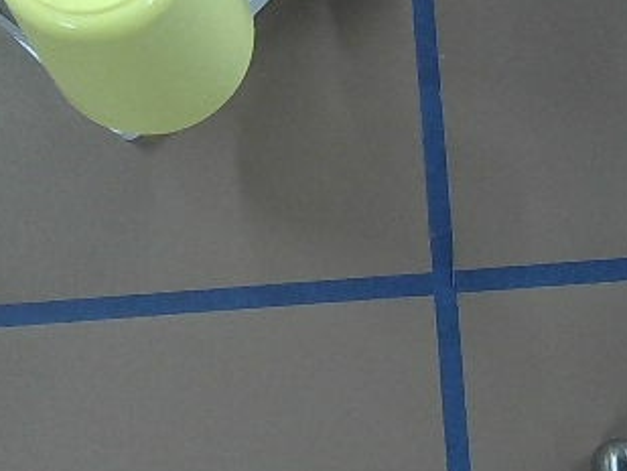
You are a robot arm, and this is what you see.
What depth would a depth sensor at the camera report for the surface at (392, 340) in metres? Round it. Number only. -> 0.40
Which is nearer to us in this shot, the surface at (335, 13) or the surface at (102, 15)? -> surface at (102, 15)
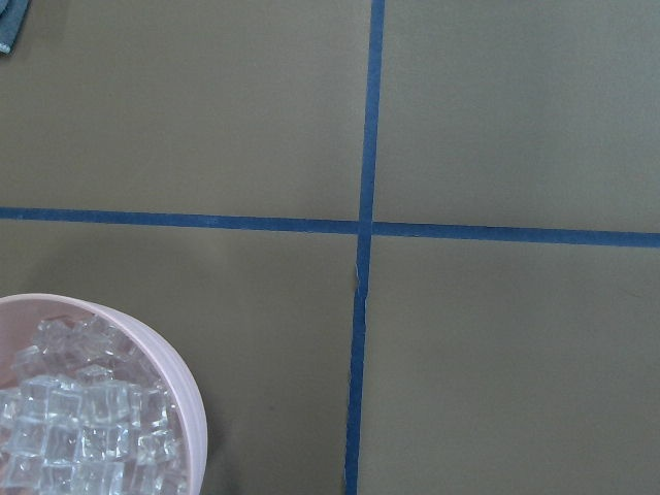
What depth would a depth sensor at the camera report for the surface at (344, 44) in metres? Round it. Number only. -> 0.37
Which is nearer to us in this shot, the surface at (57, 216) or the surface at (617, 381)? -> surface at (617, 381)
